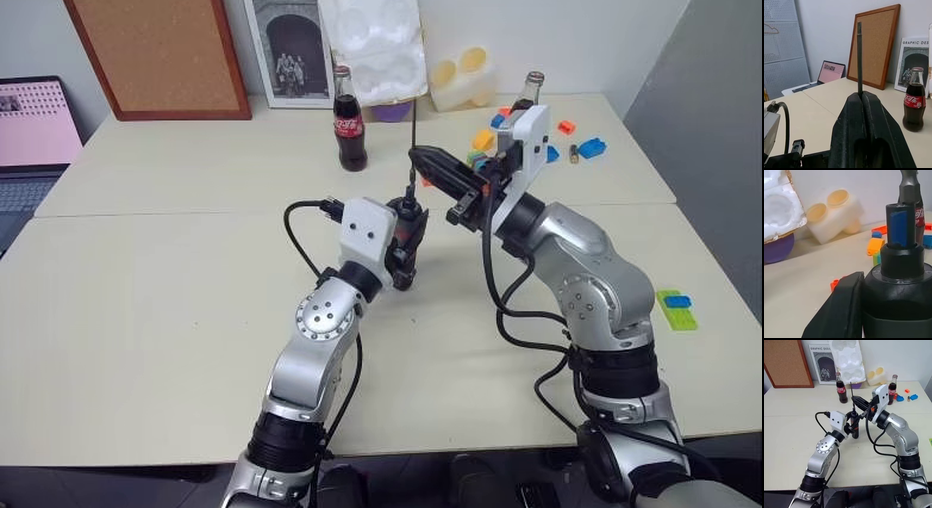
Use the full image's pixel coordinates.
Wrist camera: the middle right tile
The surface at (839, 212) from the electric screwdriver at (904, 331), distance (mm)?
Close to 506 millimeters.
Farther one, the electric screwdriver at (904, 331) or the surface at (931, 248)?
The surface at (931, 248) is deeper.
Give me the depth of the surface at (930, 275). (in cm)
About 8 centimeters from the camera.
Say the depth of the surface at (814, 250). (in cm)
The camera is 56 centimeters from the surface at (814, 250).
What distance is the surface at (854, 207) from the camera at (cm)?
57 centimeters from the camera.
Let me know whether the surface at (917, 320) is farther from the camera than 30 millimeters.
Yep.
